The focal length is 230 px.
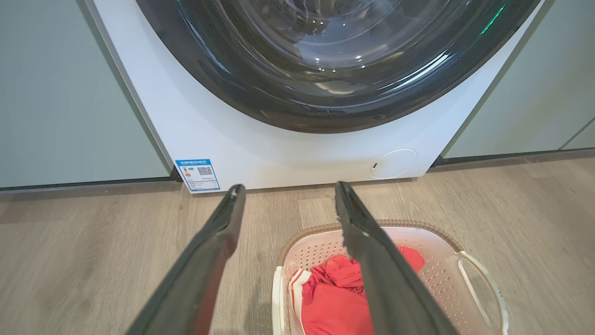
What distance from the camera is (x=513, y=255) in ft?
1.64

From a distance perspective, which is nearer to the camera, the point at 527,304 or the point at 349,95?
the point at 349,95

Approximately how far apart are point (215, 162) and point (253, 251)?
0.20 metres

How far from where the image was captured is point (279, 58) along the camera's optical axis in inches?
12.33

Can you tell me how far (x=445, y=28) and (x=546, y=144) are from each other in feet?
2.01

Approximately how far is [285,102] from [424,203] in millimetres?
469

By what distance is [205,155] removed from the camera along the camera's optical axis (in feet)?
1.45

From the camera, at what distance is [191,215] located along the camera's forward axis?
0.53m

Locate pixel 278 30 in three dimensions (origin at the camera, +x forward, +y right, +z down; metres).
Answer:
(0.303, -0.024, -0.174)

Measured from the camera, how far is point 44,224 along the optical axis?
500 millimetres

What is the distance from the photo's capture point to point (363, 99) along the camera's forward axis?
0.35 metres

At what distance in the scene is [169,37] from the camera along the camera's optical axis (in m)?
0.25

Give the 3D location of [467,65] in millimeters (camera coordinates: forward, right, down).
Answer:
(315, 243, -135)

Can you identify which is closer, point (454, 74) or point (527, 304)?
point (454, 74)

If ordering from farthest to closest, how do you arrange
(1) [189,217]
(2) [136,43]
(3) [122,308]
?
(1) [189,217] → (3) [122,308] → (2) [136,43]

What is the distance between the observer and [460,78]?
1.080ft

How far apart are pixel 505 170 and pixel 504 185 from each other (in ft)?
0.25

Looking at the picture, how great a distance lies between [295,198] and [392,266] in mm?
513

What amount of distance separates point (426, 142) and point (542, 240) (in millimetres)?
400

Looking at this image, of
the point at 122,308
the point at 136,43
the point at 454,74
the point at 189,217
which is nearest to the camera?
the point at 136,43

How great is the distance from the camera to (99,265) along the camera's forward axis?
449 mm

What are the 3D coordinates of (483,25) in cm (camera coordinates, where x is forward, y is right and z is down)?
(28.3, 24.2, -17.5)

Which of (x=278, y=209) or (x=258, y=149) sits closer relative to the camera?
(x=258, y=149)
